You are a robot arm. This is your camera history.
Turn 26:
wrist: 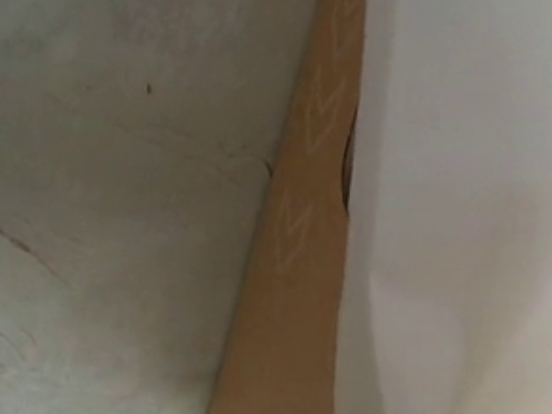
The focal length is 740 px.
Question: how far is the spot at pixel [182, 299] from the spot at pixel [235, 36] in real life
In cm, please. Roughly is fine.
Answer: The direct distance between the spot at pixel [235, 36] and the spot at pixel [182, 299] works out to 4 centimetres.

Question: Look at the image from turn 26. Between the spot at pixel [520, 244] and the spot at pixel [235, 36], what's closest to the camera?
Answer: Out of the spot at pixel [520, 244] and the spot at pixel [235, 36], closest to the camera is the spot at pixel [235, 36].

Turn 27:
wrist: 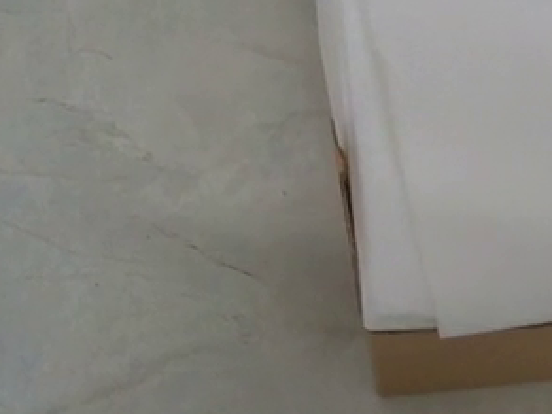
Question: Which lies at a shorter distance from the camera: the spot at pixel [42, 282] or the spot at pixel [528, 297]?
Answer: Comparing the spot at pixel [42, 282] with the spot at pixel [528, 297], the nearer to the camera is the spot at pixel [528, 297].

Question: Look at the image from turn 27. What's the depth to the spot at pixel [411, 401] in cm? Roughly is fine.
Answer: As far as I can tell, the spot at pixel [411, 401] is 21 centimetres from the camera.

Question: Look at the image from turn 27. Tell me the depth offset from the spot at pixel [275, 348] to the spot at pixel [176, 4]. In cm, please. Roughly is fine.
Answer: The front-to-back separation from the spot at pixel [275, 348] back to the spot at pixel [176, 4] is 7 centimetres.

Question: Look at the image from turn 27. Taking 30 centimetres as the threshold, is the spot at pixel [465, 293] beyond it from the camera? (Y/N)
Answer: N.

